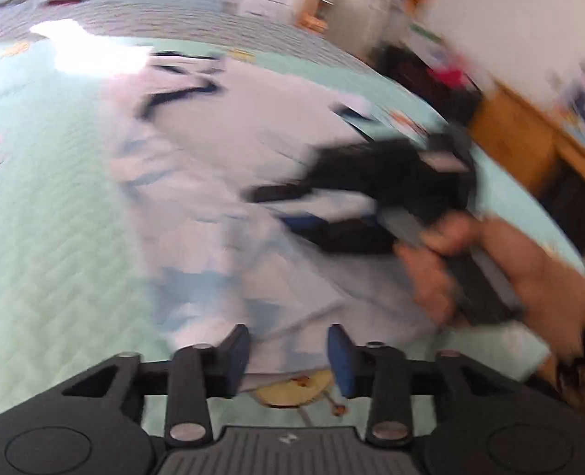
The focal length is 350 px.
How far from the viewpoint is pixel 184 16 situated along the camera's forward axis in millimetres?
1039

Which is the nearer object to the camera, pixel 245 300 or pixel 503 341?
pixel 245 300

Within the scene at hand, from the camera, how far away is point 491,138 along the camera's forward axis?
4.139 feet

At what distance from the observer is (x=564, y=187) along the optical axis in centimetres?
104.5

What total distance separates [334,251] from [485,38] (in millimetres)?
2073

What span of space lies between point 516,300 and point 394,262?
0.15m

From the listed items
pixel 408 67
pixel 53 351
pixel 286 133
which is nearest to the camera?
pixel 53 351

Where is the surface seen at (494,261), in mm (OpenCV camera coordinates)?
(138, 15, 204)

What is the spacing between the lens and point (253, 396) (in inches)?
7.43

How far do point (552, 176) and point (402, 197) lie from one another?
1.33 meters

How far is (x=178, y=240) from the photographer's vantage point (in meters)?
0.26

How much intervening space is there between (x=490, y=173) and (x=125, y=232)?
73.5 cm

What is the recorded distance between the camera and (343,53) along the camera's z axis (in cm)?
123.4

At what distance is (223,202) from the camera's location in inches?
11.92

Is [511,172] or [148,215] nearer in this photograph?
[148,215]

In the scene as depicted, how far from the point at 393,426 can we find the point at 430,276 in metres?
0.19

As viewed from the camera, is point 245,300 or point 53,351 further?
point 245,300

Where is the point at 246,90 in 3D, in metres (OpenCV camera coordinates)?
(-0.079, -0.255, 0.553)

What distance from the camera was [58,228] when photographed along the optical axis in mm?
229

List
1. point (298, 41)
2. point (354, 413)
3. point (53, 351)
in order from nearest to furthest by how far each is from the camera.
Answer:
point (53, 351) < point (354, 413) < point (298, 41)

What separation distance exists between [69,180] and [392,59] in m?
1.83

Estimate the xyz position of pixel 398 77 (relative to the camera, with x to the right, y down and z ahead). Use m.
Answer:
(0.587, -0.895, 1.690)

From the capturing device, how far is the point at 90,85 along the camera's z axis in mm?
427
